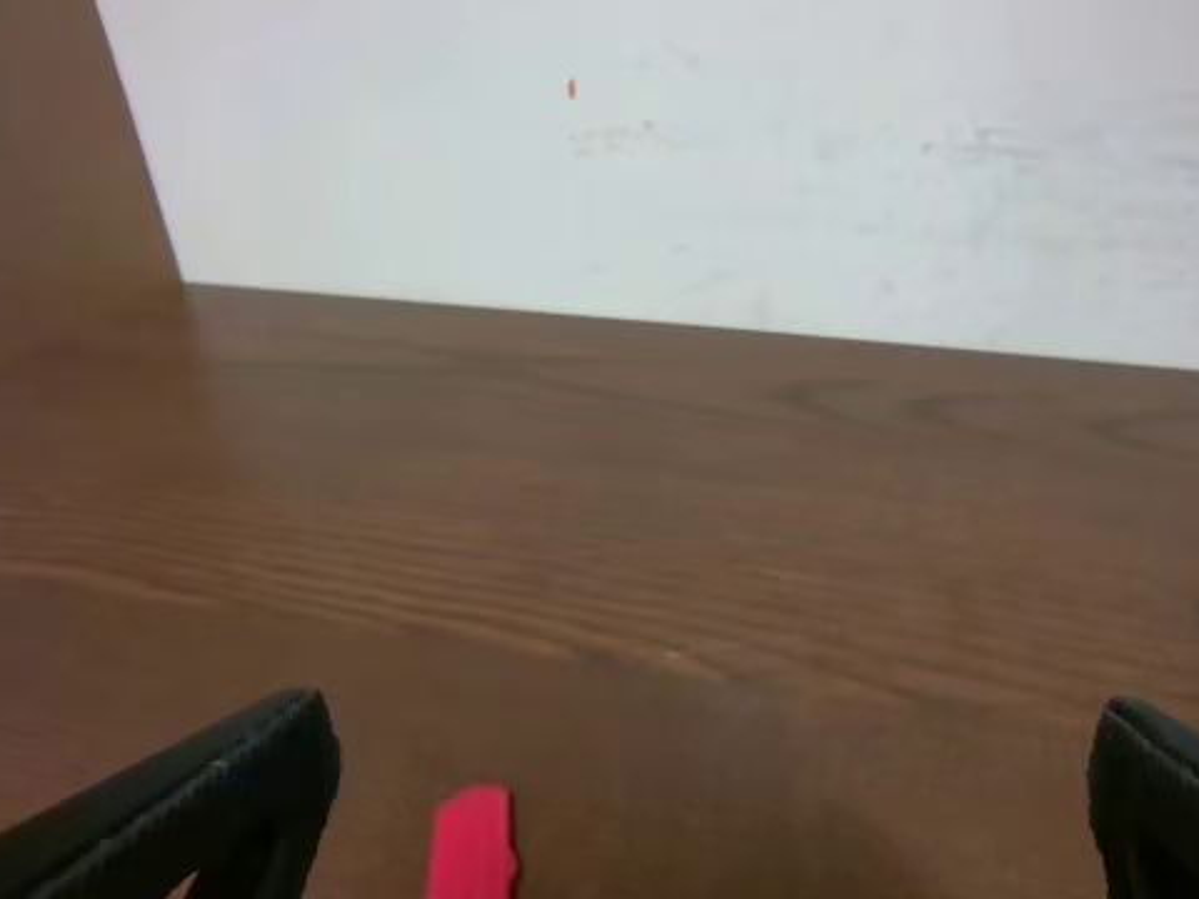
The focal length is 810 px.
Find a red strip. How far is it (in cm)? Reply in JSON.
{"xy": [475, 860], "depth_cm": 24.8}
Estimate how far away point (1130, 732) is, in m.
0.086
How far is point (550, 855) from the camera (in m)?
0.259
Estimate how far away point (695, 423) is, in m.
0.499
